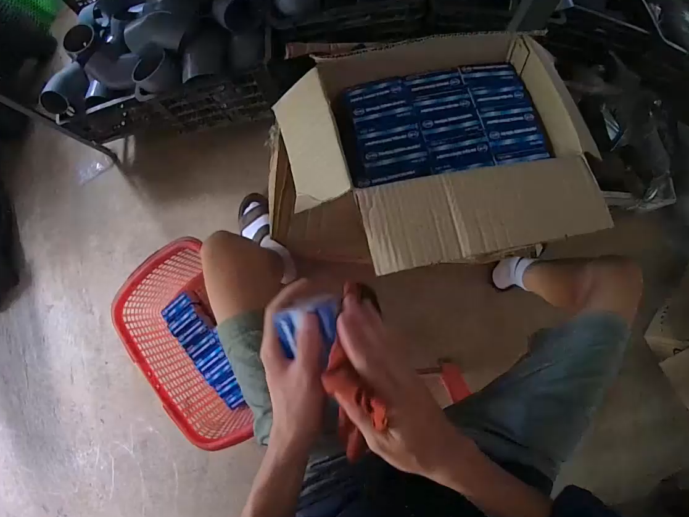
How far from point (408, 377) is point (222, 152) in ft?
3.198

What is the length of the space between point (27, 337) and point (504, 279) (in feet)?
5.335

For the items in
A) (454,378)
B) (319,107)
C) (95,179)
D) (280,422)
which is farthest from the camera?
(95,179)

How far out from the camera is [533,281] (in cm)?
75.0

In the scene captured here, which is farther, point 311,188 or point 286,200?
point 286,200

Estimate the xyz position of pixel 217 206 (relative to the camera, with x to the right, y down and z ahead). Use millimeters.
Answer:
(-370, -154, 1058)

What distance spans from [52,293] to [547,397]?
1.439 metres

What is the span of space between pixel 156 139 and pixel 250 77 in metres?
0.517

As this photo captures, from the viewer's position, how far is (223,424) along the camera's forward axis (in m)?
0.836

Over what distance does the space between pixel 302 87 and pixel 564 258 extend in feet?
1.939

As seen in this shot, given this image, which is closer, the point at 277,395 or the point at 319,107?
the point at 277,395

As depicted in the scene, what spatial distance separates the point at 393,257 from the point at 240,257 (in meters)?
0.212

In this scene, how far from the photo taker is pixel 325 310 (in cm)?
32.3

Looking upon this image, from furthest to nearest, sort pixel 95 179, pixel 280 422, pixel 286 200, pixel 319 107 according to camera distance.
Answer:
pixel 95 179
pixel 286 200
pixel 319 107
pixel 280 422

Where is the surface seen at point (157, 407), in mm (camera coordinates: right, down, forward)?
(-559, 451, 979)

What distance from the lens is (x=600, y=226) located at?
1.344ft

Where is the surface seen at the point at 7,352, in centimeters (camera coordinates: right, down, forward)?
(-137.9, 37.9, 105.8)

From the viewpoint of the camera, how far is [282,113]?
574mm

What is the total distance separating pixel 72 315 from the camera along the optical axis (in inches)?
40.26

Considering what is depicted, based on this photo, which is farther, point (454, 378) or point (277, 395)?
point (454, 378)

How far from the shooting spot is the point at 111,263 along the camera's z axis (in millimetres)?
1023

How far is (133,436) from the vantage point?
3.171 ft

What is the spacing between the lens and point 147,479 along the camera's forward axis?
94.0 centimetres
